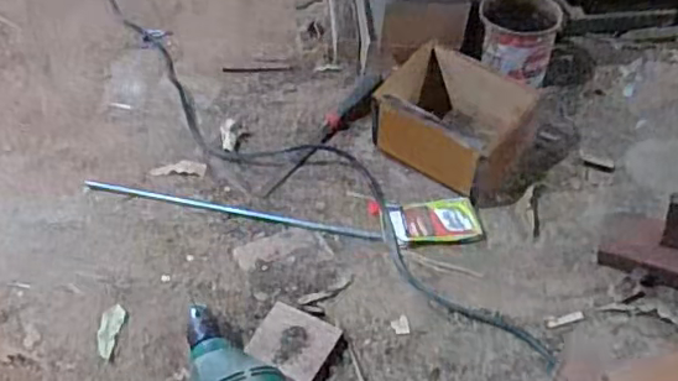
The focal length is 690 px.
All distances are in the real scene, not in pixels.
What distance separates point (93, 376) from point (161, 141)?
366mm

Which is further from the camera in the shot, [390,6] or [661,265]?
[390,6]

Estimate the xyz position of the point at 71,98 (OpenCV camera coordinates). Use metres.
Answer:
(-0.423, -0.146, 1.085)

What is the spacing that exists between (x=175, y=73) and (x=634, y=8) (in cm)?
78.5

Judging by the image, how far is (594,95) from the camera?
1.026 metres

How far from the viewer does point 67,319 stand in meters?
0.755

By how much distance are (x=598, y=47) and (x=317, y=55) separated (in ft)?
1.503

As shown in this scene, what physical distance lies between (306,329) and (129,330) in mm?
194

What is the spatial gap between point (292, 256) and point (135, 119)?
368 mm

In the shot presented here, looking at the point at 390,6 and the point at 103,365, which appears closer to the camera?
the point at 103,365

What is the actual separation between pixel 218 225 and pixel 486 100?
413mm

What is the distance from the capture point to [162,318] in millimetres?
750

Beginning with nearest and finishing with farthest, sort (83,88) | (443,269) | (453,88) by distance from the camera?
(443,269) < (453,88) < (83,88)

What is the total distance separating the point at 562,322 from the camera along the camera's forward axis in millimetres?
733

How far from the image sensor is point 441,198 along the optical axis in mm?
868

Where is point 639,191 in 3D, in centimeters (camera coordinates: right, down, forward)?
(38.4, 0.1, 88.0)

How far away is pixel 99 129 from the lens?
1009 millimetres

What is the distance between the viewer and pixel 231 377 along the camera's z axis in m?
0.627

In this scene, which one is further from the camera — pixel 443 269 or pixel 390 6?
pixel 390 6

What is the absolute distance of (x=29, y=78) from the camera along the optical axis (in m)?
1.139

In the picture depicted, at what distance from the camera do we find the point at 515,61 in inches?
39.53

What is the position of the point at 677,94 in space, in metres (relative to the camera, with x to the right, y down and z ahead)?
(0.501, -0.142, 1.017)

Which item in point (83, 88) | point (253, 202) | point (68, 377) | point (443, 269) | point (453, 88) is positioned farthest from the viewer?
point (83, 88)
